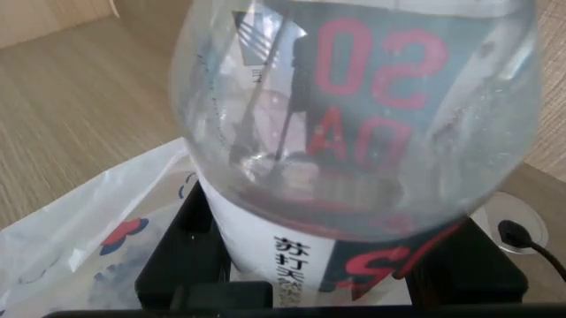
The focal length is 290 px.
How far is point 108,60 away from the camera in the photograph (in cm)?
35.4

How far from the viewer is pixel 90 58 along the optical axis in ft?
1.166

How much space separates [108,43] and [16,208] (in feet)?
0.815

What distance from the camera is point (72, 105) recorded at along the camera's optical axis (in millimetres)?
300

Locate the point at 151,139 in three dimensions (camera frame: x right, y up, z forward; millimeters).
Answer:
(-125, 18, 274)

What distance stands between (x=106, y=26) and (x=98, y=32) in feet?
0.053

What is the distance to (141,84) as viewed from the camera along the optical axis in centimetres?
32.6

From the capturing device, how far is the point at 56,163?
0.822 feet

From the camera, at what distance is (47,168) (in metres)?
0.247

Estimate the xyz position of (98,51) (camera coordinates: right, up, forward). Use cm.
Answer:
(-23.5, 13.7, 36.6)

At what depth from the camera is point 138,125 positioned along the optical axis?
11.16 inches

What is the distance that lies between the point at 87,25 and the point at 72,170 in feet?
0.911

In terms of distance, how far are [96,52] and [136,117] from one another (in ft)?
0.484

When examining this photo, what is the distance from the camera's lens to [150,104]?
0.998 feet

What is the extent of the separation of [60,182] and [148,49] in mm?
210

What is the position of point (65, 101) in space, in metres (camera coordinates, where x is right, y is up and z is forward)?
(-0.230, 0.061, 0.303)

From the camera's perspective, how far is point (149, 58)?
36.0 centimetres

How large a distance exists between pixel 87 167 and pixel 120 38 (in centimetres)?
22.6
